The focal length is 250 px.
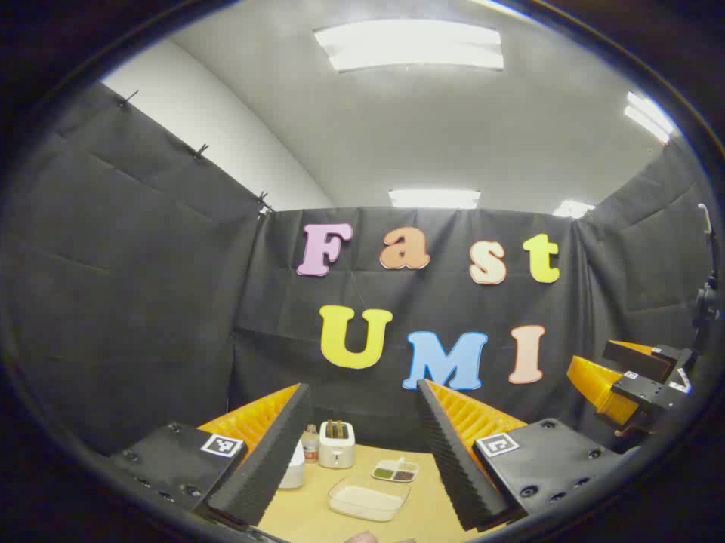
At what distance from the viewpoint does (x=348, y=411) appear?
39.14 inches

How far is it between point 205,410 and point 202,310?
631 millimetres

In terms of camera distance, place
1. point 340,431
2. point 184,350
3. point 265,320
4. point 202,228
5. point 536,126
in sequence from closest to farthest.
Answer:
point 340,431
point 184,350
point 202,228
point 265,320
point 536,126

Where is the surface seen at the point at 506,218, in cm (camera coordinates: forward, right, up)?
(112.9, 78.7, 33.5)

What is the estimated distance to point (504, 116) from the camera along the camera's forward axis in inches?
63.77

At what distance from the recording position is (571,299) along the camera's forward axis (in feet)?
2.669

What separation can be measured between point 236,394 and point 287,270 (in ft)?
2.968

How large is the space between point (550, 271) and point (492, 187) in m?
2.457

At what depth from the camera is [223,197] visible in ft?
3.893

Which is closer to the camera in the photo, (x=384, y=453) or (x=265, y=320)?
(x=384, y=453)

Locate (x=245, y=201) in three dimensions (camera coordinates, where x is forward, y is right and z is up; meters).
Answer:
(1.379, -0.762, 0.517)

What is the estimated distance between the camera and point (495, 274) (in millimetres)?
1046

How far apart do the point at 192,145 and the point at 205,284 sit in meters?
0.896

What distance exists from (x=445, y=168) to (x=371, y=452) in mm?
3230

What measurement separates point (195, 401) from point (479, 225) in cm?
183.1

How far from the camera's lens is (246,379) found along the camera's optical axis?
1.121 m

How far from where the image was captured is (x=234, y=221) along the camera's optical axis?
51.07 inches

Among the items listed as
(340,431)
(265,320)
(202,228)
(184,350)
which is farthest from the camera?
(265,320)

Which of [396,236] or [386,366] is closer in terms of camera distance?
[386,366]

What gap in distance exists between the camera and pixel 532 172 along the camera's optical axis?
2.230 m

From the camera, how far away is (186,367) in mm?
858

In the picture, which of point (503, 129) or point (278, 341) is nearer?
point (278, 341)

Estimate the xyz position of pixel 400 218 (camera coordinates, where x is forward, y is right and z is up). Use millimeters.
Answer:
(1305, 212, 337)
